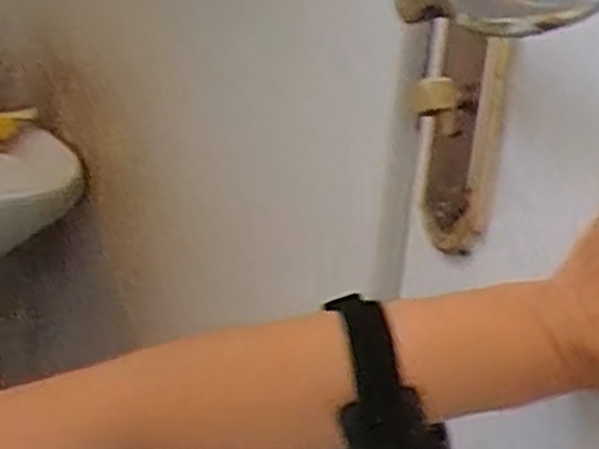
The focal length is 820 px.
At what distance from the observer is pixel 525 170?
0.429 m

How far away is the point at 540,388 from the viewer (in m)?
0.371

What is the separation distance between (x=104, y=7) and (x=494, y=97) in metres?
0.430

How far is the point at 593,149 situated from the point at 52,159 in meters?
0.752

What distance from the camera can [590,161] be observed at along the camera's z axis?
1.382ft

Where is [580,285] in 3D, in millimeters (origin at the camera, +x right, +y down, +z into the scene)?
(124, 27, 370)

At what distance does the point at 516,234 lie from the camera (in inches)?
17.80

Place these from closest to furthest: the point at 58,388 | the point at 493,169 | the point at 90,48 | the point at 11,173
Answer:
the point at 58,388 < the point at 493,169 < the point at 90,48 < the point at 11,173

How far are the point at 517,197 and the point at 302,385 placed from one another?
0.157 metres

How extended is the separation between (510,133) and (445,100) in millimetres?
42

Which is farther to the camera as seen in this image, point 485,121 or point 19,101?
point 19,101

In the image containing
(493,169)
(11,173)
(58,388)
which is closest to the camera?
(58,388)

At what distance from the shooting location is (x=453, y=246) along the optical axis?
0.474 meters

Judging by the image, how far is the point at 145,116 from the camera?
3.058ft

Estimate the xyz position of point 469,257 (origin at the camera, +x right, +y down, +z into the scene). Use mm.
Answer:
(97, 19, 474)

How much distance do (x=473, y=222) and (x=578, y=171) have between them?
6.4 cm

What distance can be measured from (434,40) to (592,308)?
189 mm

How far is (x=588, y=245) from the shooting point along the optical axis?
383mm

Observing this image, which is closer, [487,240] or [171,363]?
[171,363]

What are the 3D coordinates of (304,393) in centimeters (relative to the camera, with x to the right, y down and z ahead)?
(0.2, 7.5, 36.3)

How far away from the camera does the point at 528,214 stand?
0.437 metres

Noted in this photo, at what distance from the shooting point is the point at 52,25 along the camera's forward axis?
827 millimetres

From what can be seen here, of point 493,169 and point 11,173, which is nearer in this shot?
point 493,169
